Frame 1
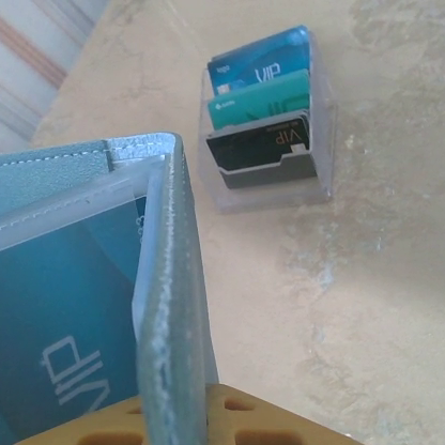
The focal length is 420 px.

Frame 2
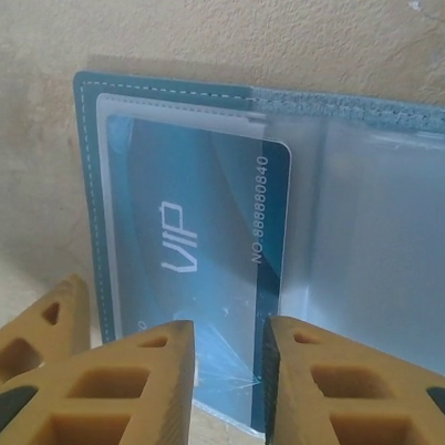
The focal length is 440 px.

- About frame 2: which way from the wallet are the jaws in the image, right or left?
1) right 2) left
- 2
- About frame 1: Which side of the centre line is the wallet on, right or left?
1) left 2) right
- 1
